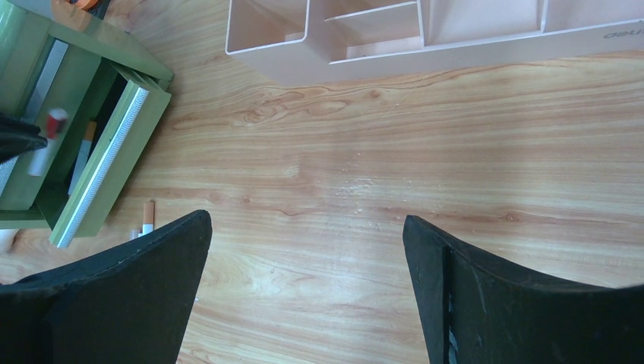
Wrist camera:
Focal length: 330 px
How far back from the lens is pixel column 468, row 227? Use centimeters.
26.7

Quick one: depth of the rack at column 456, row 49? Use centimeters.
24.8

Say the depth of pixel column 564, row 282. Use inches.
2.9

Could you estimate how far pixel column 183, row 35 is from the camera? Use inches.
17.9

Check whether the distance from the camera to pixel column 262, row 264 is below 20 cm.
no

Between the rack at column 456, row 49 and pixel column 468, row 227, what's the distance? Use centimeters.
14.1

